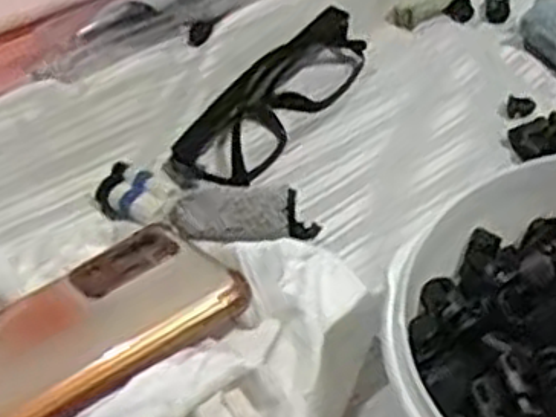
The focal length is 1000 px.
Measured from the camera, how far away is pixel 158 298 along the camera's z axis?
372 millimetres

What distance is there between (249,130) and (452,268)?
0.166 m

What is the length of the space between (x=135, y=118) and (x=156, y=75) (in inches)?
1.21

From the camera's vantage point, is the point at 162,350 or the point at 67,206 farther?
the point at 67,206

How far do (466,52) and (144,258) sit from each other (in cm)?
24.2

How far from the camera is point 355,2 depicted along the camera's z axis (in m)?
0.563

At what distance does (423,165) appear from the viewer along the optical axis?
479 mm

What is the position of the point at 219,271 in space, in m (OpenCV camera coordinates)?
(-0.022, 0.023, 0.375)

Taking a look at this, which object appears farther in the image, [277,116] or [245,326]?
[277,116]

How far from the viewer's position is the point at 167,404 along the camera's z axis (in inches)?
13.34

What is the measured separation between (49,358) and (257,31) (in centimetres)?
24.6

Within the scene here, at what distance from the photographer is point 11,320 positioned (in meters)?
0.395

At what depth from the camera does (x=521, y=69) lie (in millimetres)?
531

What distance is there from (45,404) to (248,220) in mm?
136

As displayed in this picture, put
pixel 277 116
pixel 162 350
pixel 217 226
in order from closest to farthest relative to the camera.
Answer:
pixel 162 350 < pixel 217 226 < pixel 277 116

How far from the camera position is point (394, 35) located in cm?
56.3

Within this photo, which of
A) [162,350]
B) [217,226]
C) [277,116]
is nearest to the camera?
[162,350]

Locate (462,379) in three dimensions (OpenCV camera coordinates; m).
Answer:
(0.056, 0.052, 0.305)

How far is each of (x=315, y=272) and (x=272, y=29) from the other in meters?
0.180

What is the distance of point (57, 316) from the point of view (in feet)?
1.249

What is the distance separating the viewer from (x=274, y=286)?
0.379 metres

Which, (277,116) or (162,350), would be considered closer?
(162,350)

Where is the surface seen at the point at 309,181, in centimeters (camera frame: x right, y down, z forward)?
(1.5, -1.3, 47.4)
